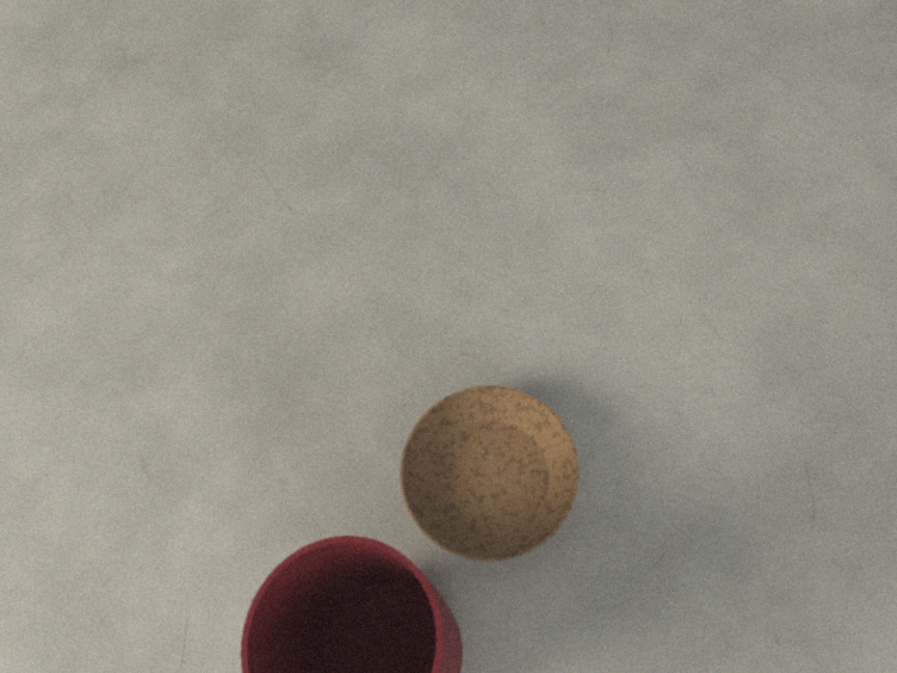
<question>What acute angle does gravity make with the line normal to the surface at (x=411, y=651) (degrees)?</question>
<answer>0°</answer>
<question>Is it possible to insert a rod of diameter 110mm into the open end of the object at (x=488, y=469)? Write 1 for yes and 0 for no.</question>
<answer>0</answer>
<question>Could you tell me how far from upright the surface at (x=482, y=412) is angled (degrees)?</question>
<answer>50°</answer>
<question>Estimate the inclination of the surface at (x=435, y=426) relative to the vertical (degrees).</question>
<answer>42°</answer>
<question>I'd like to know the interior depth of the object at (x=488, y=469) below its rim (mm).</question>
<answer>13mm</answer>
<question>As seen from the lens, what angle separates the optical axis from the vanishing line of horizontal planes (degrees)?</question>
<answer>65°</answer>
